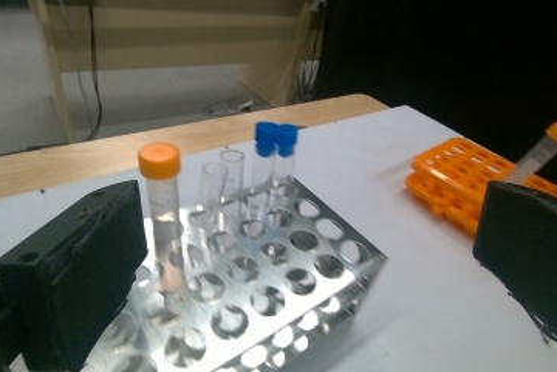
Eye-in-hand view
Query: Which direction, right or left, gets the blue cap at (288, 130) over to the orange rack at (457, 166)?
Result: right
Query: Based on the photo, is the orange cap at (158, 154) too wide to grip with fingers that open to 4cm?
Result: no
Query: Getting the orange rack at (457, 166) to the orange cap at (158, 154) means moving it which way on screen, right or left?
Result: left
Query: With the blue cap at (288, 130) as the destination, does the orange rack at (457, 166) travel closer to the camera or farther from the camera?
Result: closer
